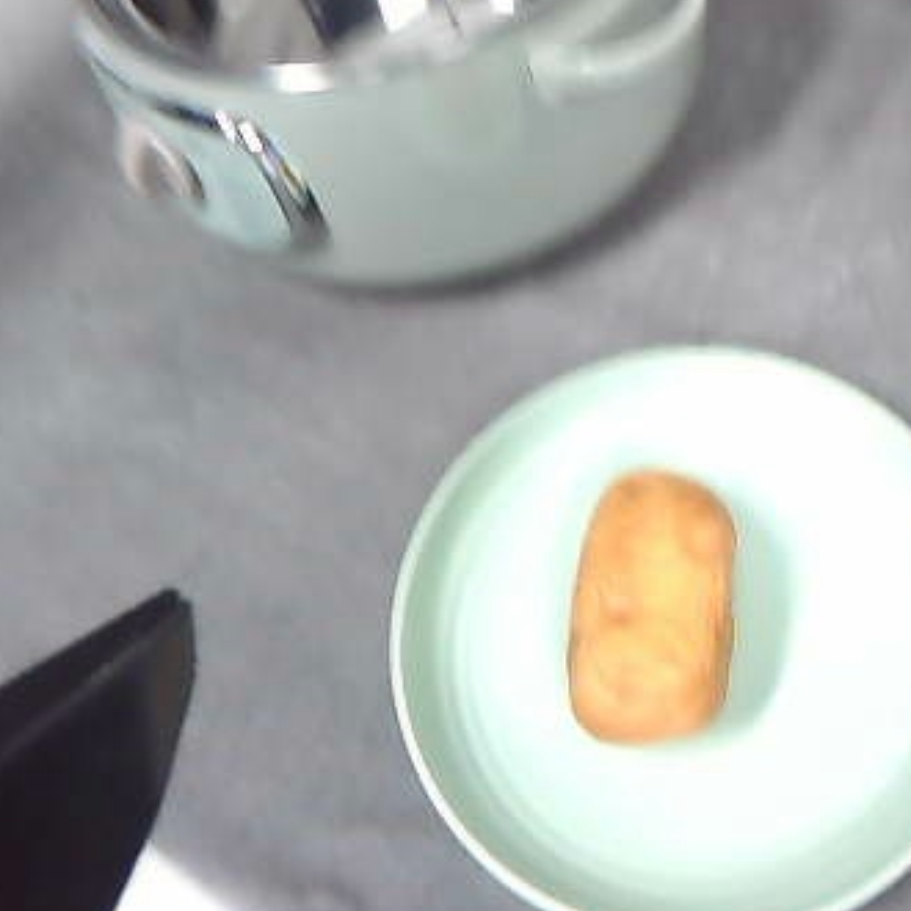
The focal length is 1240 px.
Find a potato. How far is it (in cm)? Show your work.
Location: (650, 641)
Edges: (648, 742), (656, 474)
Apparent span = √((656 - 648)² + (742 - 474)²) = 268 px
True span ≈ 8.3 cm
Distance from the camera = focal length × true span / apparent span = 1240 × 8.3 / 268 = 38.4 cm
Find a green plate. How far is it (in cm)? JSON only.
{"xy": [735, 835], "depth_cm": 38.6}
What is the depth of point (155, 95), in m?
0.449
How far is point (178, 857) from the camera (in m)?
0.417
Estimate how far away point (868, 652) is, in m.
0.411
